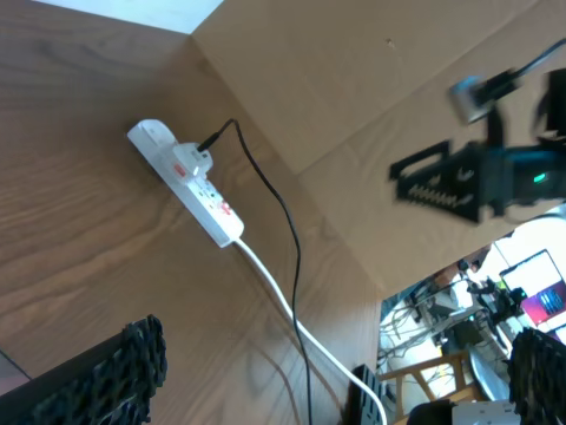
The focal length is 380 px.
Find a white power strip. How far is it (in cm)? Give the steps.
Position in the image: (179, 164)
Endpoints: (146, 119), (241, 232)
Size in pixels = sqrt((241 - 146)^2 + (232 - 119)^2) = 148 px
Actual size ≈ 20.6 cm
Depth = focal length * actual size / size in pixels = 380 * 20.6 / 148 = 52.9 cm
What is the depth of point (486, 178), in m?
0.334
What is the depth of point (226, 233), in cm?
55.4
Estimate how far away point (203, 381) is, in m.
0.410
